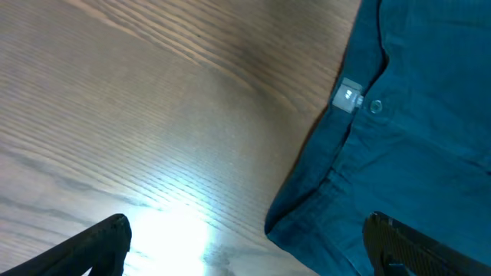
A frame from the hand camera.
Along the gripper's pointing direction, the navy garment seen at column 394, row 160 lies ahead of the fingertips by nine inches.
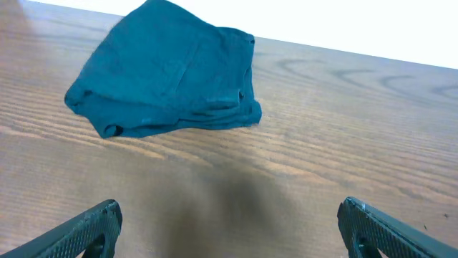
Along the gripper's pointing direction, the navy garment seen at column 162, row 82 lies ahead of the fingertips by ten inches.
